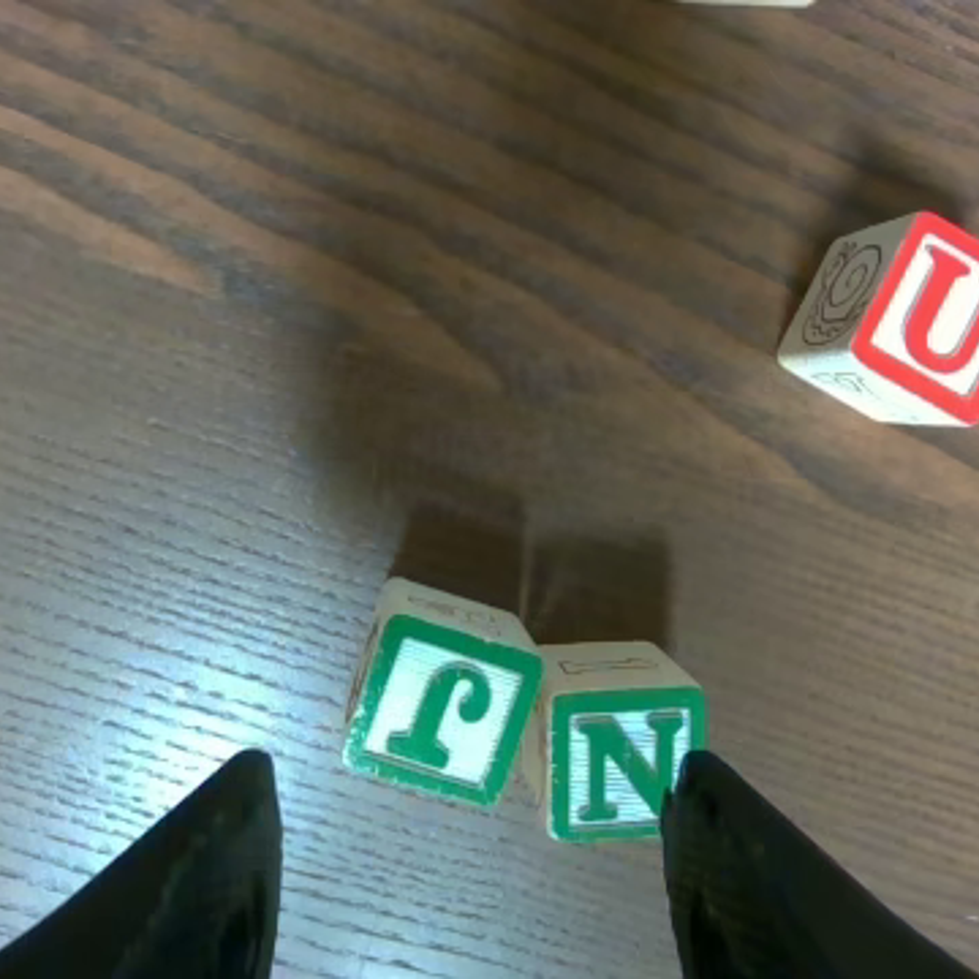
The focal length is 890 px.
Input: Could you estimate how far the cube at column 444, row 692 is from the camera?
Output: 0.157 meters
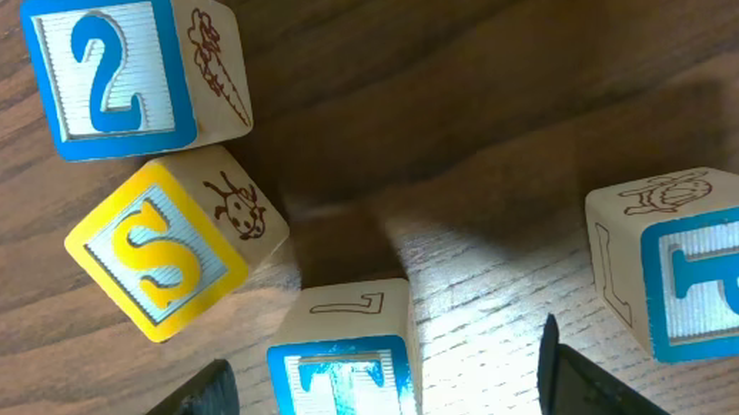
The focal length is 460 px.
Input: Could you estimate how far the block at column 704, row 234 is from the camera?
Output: 0.084 meters
